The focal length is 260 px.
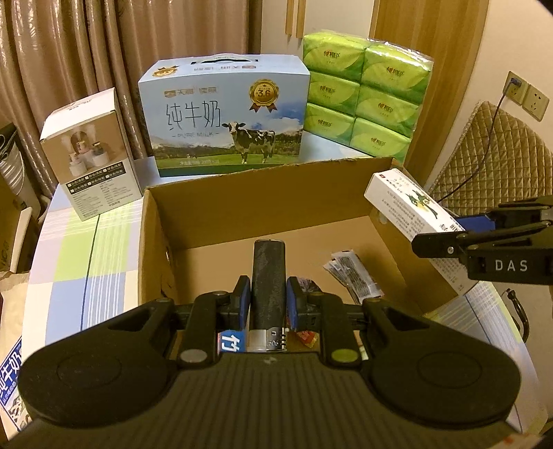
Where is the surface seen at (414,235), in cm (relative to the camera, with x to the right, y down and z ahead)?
(11.5, 1.2, 18.3)

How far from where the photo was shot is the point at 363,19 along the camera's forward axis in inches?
16.96

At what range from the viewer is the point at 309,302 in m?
0.109

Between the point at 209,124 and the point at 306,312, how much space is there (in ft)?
1.234

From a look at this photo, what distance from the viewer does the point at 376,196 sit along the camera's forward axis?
0.683ft

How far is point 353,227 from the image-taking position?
0.411 meters

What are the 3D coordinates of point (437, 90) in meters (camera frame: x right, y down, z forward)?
(0.520, -0.405, 0.603)

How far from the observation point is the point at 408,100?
40.9 centimetres

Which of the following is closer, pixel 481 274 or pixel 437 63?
pixel 481 274

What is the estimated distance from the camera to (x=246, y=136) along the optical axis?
16.75 inches

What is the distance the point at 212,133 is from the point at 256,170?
17.2 centimetres

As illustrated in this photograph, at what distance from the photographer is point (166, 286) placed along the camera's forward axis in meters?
0.256

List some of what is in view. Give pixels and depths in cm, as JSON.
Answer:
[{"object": "open cardboard box", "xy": [263, 176], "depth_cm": 30.0}, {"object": "blue milk carton", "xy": [225, 117], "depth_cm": 39.3}, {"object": "small white product box", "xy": [90, 152], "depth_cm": 31.5}, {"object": "long white ointment carton", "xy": [411, 210], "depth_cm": 18.1}, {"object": "black-and-white sachet", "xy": [353, 273], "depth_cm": 33.1}, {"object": "dark lighter", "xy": [269, 273], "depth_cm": 16.2}]

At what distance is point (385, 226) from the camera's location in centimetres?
38.6

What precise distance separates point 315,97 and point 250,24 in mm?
859

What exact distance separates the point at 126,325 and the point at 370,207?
1.329 feet

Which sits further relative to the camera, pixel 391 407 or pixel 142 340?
pixel 142 340
